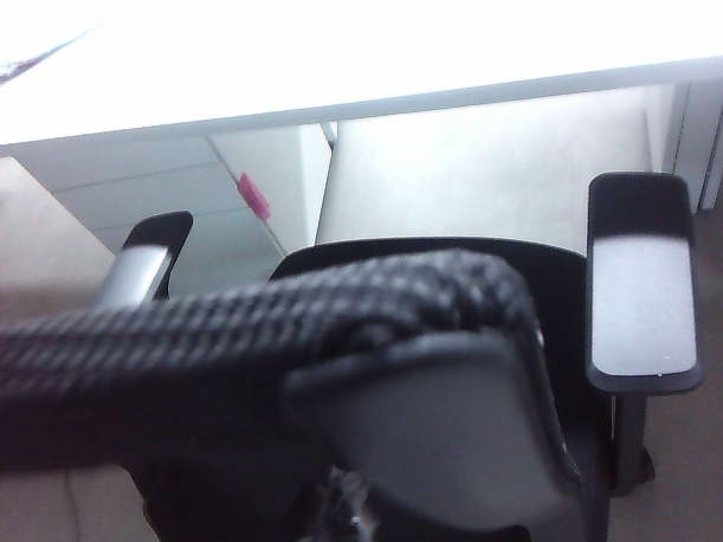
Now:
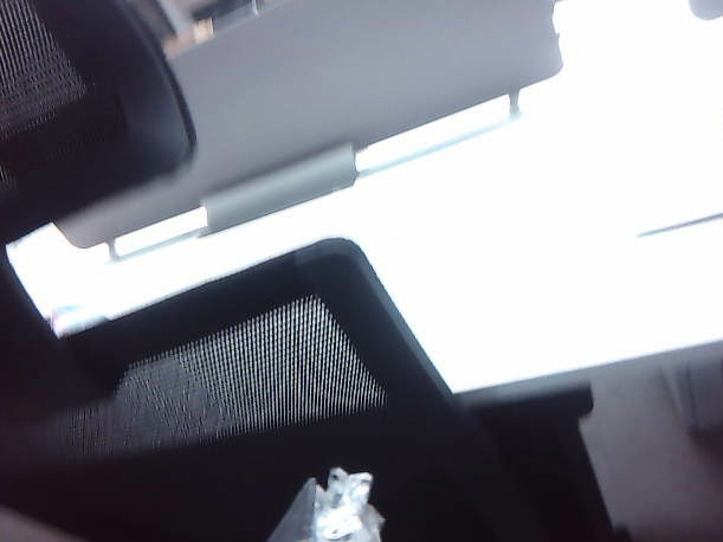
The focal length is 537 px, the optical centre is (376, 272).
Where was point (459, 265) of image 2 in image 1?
out of view
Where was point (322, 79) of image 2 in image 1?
out of view
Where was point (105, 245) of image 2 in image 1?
out of view
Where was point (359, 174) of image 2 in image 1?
out of view
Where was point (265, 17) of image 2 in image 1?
out of view
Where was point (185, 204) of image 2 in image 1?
out of view
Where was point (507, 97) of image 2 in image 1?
out of view
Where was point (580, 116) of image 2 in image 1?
out of view
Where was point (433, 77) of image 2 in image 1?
out of view
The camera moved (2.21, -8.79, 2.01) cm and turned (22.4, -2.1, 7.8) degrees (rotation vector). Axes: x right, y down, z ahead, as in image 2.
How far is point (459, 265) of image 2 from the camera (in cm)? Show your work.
In image 1: out of view, so can't triangulate
Depth by eye ≈ 64.5 cm
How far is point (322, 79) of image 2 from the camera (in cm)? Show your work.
In image 1: out of view, so can't triangulate
Depth by eye ≈ 102.3 cm
